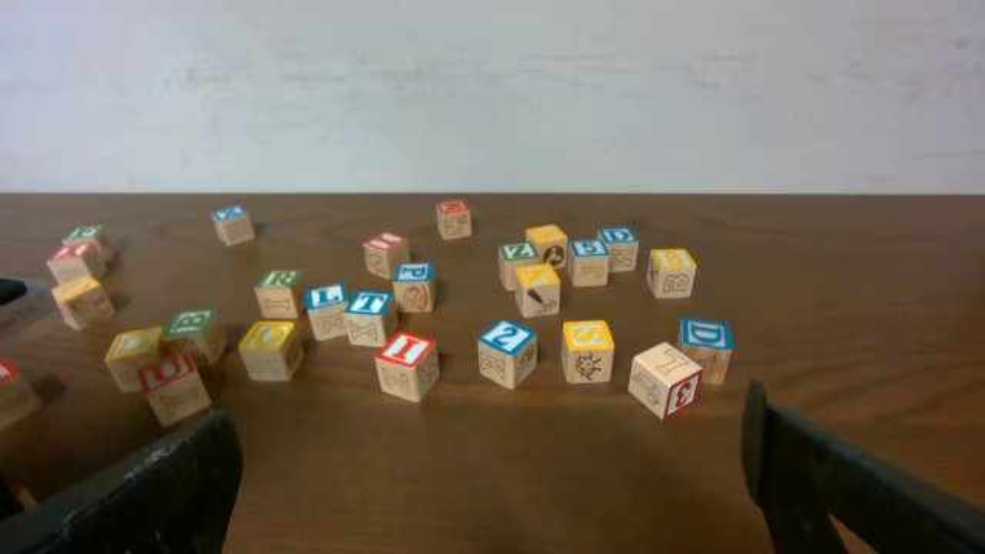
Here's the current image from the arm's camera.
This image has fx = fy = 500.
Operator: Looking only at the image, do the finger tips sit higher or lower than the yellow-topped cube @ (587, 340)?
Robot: lower
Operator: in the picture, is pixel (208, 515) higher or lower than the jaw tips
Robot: lower
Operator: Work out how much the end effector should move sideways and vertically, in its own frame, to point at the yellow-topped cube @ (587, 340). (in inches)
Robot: 2.5 to the right and 4.0 down
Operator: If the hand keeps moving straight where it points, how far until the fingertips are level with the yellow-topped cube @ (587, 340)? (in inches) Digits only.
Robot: 8.1
